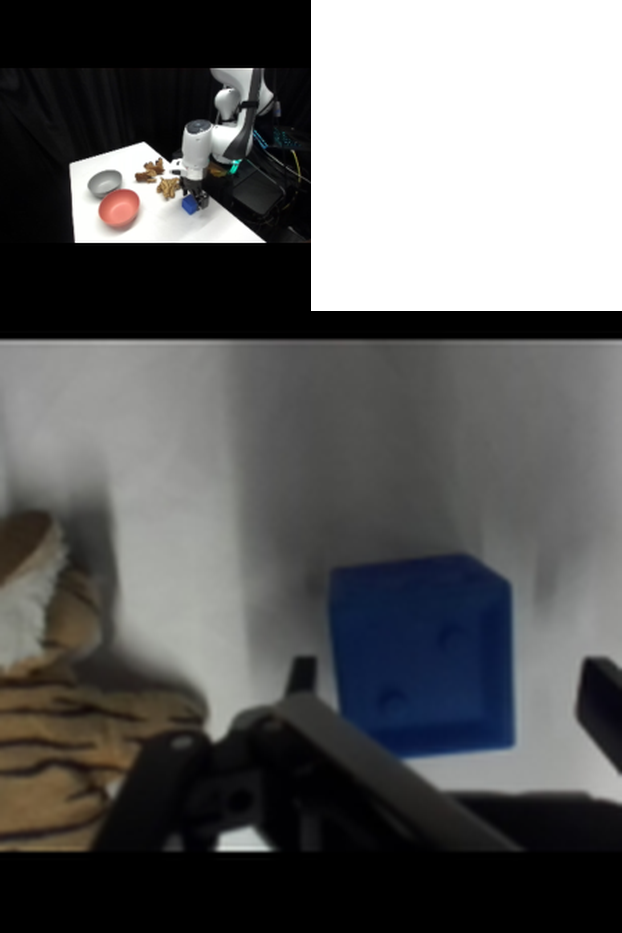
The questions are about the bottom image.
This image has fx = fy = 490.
### does the camera sit more than 98mm from point (5, 771)
yep

### What depth does the camera see point (559, 569) at? I need it in millimeters. Roughly is fine.
185mm

### What is the Euclidean distance between the tiger-striped soft toy at pixel (5, 699) and the cube at pixel (425, 654)? I need it in millimeters. Roughly is fine.
127mm

### Depth to the tiger-striped soft toy at pixel (5, 699), please. I need it in millimeters. Roughly is fine.
156mm

### From the camera's viewpoint, is point (135, 544) closer in than the cube at pixel (425, 654)?
nope

### If you measured straight from point (379, 528) to point (559, 569) with a ruler, what would you get? I need it in millimeters. Roughly is fine.
72mm

### What is the distance between the camera and point (379, 528)? I need it in millimeters. Roughly is fine.
184mm

